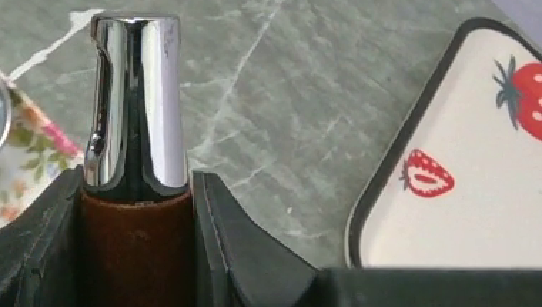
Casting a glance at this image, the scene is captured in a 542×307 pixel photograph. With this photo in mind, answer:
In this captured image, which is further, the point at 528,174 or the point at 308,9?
the point at 528,174

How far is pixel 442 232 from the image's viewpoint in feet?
1.247

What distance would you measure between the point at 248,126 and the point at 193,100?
34mm

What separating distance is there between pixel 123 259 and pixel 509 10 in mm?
476

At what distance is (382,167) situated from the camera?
360 millimetres

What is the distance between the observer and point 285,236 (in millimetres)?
328

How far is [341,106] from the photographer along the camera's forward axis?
38.5 cm

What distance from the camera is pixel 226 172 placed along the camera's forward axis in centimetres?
32.4

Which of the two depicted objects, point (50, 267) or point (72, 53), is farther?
point (72, 53)

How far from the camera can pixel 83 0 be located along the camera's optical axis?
318mm

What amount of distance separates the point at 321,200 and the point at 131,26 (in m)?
0.251

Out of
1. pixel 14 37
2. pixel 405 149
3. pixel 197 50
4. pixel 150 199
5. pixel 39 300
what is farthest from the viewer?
pixel 405 149

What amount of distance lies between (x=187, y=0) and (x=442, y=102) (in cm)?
18.3

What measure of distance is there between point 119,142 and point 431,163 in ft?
1.023

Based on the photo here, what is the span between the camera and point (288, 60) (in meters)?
0.378

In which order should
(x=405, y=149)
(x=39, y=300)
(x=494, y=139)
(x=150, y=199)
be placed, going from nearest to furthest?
(x=39, y=300) → (x=150, y=199) → (x=405, y=149) → (x=494, y=139)

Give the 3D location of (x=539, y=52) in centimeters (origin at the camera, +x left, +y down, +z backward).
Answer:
(-21.2, -8.2, -53.0)

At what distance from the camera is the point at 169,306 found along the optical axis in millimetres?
121

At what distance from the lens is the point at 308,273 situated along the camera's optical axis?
0.088 metres

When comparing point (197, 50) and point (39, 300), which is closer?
point (39, 300)

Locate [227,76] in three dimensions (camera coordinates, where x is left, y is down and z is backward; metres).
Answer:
(0.025, -0.043, -0.348)

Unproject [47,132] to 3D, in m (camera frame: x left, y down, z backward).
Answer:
(0.103, -0.010, -0.274)

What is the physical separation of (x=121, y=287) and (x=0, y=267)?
36mm
